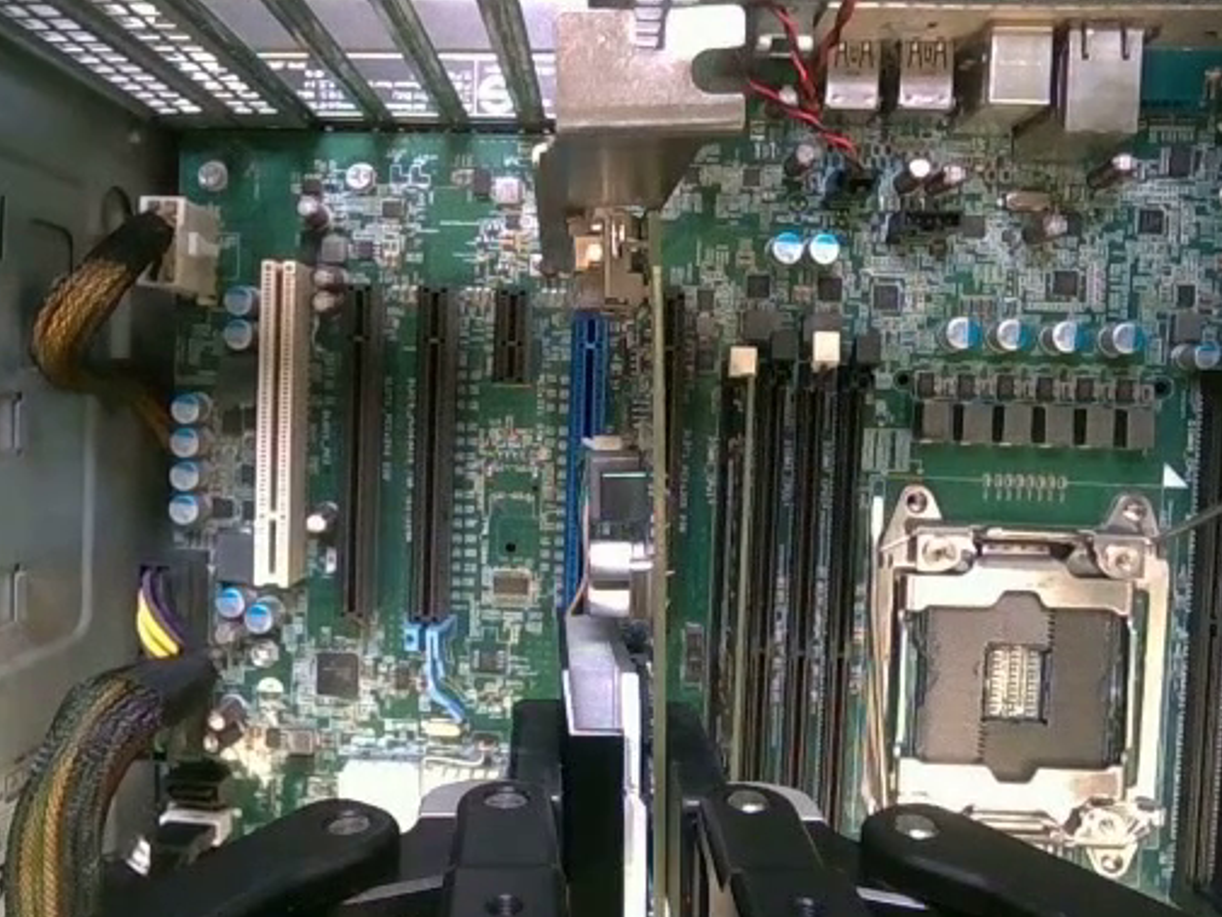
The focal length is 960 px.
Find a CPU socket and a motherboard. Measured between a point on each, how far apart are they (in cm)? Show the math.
CPU socket: at (1017, 639), depth ~ 24.8 cm
Motherboard: at (969, 361), depth ~ 24.8 cm
Difference in the image plane ~ 7.4 cm
Depth difference = 24.8 - 24.8 = 0.0 cm
Total distance = sqrt(difference in the image plane**2 + depth difference**2) = sqrt(7.4**2 + 0.0**2) = 7.4 cm
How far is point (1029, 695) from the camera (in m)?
0.249
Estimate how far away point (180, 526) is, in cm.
26.1
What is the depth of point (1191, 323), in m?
0.243
